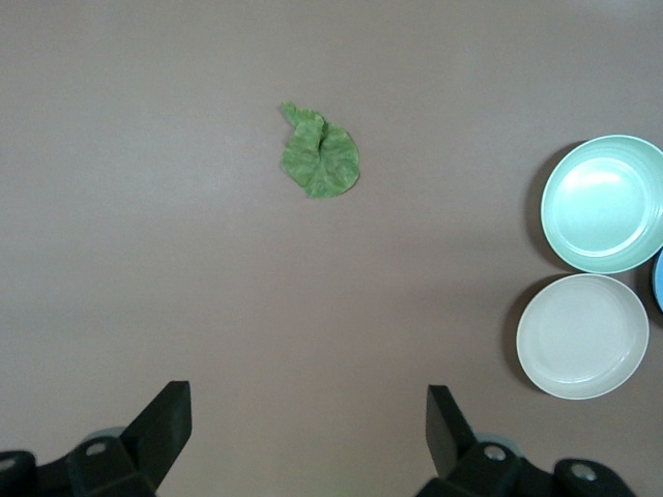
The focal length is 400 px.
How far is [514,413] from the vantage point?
2.111 ft

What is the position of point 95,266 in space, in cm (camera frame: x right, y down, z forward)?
(-36.9, 2.1, 61.6)

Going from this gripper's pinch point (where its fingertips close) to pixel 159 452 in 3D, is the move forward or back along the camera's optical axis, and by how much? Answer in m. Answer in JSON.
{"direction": "back", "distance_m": 0.039}

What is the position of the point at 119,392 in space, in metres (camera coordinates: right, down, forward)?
(-0.348, 0.227, 0.645)

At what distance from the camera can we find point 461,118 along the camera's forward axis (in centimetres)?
58.0

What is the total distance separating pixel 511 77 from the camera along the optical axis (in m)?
0.571

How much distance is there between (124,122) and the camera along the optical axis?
1.918 feet

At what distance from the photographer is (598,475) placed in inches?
3.74

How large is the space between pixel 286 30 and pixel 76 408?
2.216 ft

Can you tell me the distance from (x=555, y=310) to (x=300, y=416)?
43.3 cm

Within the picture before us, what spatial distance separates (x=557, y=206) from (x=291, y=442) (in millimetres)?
554

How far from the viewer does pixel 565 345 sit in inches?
24.36

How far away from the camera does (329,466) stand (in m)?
0.659

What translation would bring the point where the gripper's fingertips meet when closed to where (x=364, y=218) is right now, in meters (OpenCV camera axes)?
(0.054, -0.113, 0.438)

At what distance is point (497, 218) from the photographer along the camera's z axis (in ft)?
1.969

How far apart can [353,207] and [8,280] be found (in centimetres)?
54.7

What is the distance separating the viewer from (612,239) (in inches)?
23.35

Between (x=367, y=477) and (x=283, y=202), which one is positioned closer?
(x=283, y=202)

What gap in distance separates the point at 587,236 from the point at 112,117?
0.724 metres

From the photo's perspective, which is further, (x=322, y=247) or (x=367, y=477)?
(x=367, y=477)

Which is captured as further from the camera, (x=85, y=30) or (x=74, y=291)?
(x=74, y=291)

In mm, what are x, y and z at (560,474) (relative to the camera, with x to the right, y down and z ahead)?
(55, 54, 97)

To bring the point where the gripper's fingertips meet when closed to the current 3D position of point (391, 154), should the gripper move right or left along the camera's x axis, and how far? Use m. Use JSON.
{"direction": "right", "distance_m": 0.093}

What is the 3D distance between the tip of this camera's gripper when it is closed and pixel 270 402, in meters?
0.521

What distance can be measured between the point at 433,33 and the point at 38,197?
630 millimetres
